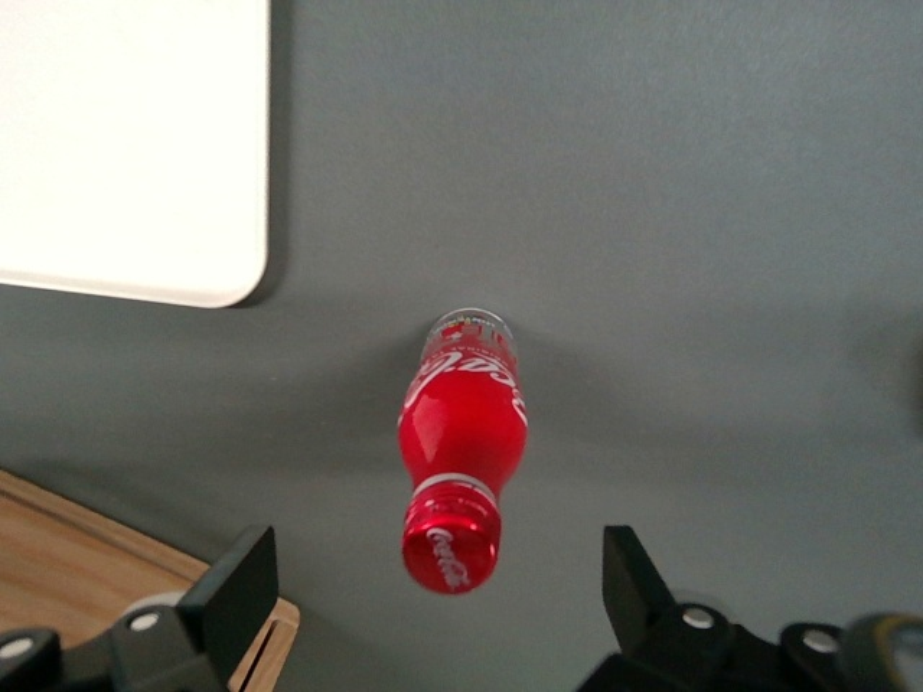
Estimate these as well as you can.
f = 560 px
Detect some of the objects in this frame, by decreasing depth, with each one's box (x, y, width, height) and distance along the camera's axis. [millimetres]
1. white tray: [0, 0, 270, 307], 283 mm
2. red Coca-Cola bottle: [398, 309, 130, 285], 192 mm

